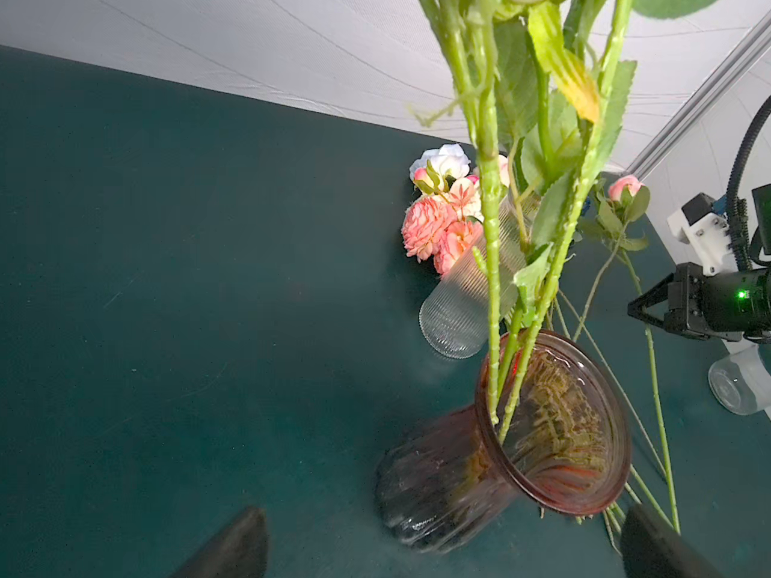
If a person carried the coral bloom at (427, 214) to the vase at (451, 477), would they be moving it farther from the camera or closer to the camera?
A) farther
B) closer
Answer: B) closer
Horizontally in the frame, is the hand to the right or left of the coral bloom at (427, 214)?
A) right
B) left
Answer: A) right
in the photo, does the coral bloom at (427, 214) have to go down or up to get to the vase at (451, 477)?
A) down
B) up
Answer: A) down
